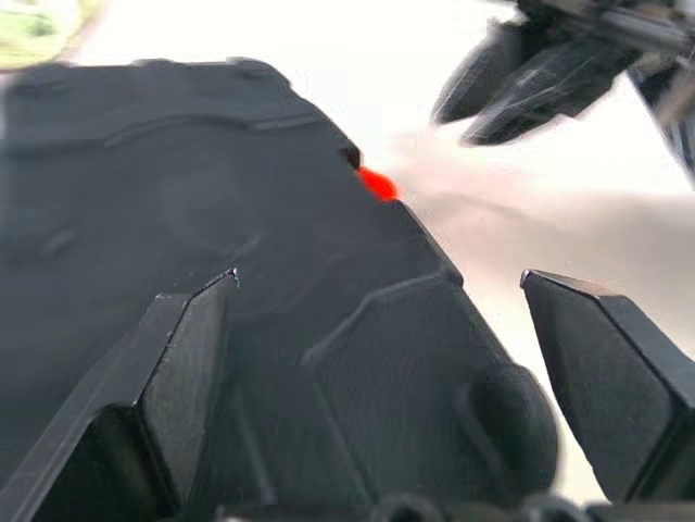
<question>What's the camera depth reading for the spot at x=337, y=317? I need it in centimetres. Return JSON.</question>
<answer>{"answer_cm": 13.5}</answer>
<question>What distance is the spot at x=168, y=488 from the camera at? I need it in centimetres. Return JSON.</question>
<answer>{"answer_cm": 6.6}</answer>
<question>So which is further, the spot at x=70, y=259 or the spot at x=610, y=474? Return JSON.</question>
<answer>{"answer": "spot at x=70, y=259"}</answer>
<question>If I drew a straight line from the spot at x=337, y=317 to the spot at x=610, y=474, how long would it be? I need it in centimetres. Return JSON.</question>
<answer>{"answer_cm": 8.2}</answer>
<question>Compute the depth of the spot at x=621, y=64 in camera coordinates. I need it in centimetres. Return JSON.</question>
<answer>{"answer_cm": 16.7}</answer>
